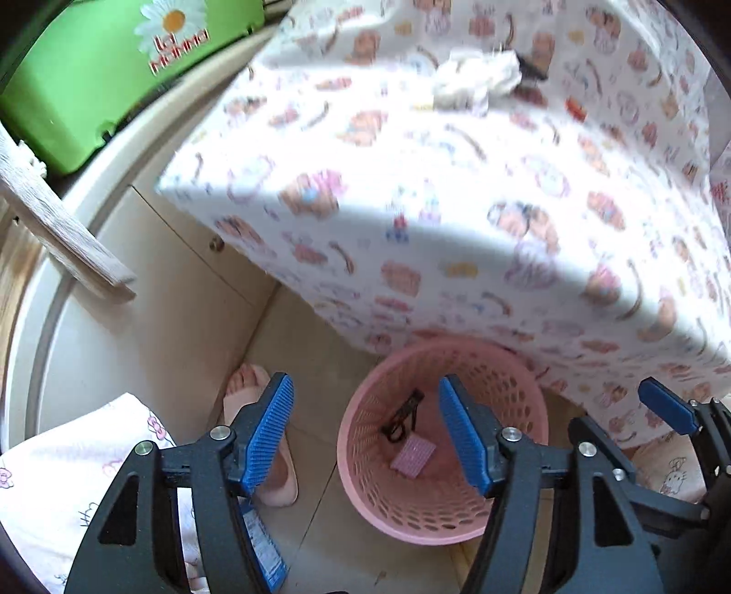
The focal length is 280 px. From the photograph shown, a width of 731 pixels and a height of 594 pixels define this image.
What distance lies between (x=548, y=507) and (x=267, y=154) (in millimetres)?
683

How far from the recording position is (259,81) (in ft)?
0.571

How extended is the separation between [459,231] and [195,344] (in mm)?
394

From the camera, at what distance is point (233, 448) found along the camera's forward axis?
0.067m

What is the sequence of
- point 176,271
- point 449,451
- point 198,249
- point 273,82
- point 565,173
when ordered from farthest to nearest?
point 449,451
point 198,249
point 176,271
point 273,82
point 565,173

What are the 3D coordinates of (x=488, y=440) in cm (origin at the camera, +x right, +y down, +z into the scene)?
(3.6, 3.9, 6.8)

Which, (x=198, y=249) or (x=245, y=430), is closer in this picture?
(x=245, y=430)

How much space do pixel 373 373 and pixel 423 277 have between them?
0.168m

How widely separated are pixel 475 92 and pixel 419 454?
481 mm

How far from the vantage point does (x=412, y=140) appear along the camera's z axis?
0.437 ft

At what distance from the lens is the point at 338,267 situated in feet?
0.561

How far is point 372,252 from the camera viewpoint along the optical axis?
0.137m

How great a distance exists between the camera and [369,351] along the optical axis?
1.351ft

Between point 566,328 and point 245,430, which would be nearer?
point 245,430

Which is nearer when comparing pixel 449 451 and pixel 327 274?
pixel 327 274

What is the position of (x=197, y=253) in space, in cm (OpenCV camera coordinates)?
(-21.6, -6.7, 31.5)

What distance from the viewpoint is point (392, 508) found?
27.4 centimetres

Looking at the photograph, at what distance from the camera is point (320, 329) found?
1.759 feet

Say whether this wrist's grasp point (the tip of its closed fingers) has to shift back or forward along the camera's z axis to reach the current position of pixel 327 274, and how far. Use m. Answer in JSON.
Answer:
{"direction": "forward", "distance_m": 0.063}

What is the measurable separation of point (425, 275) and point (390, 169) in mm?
57

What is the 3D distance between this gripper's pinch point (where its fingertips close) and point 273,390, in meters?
0.047

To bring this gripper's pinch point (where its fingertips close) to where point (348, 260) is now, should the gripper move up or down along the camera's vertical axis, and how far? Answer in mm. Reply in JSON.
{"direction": "up", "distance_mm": 60}

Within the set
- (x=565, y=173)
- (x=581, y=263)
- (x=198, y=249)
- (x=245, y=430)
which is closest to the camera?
(x=245, y=430)

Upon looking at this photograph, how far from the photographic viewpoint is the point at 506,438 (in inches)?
2.64

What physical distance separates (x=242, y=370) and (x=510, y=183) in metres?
0.505

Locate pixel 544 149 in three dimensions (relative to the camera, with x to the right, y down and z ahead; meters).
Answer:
(0.115, -0.099, 0.131)

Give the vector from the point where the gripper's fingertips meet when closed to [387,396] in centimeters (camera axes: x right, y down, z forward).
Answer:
(3.4, 9.5, 25.4)
